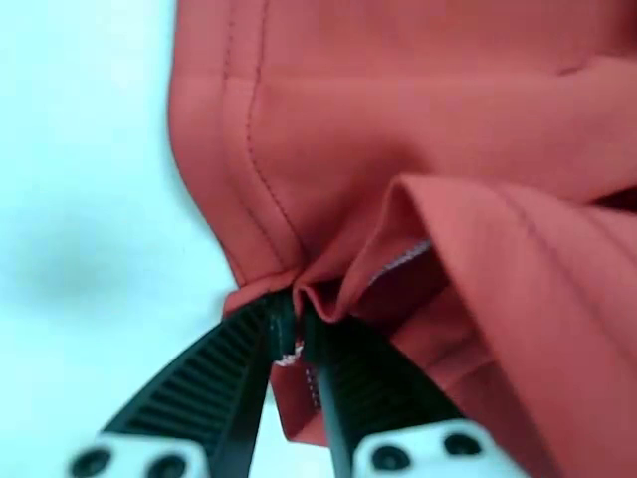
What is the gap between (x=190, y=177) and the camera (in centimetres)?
11.9

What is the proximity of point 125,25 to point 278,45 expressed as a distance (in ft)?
0.115

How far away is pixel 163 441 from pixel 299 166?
7.1 cm

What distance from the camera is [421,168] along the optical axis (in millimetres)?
119

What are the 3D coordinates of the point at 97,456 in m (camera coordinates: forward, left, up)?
(0.073, 0.036, -0.035)

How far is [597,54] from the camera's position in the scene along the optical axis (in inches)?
4.56

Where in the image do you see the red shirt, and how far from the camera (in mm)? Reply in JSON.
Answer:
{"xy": [398, 149], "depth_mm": 117}

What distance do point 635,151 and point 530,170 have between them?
29 mm

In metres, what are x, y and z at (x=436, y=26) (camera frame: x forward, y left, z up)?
(0.110, -0.029, 0.052)

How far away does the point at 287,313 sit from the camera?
0.408 ft

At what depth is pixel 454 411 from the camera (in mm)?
84

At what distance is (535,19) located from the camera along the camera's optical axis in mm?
111

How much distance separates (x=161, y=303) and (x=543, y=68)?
0.409 ft

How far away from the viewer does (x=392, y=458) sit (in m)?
0.075

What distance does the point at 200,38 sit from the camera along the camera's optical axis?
0.106 metres

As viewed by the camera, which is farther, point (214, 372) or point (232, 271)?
point (232, 271)

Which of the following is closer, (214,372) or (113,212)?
(214,372)
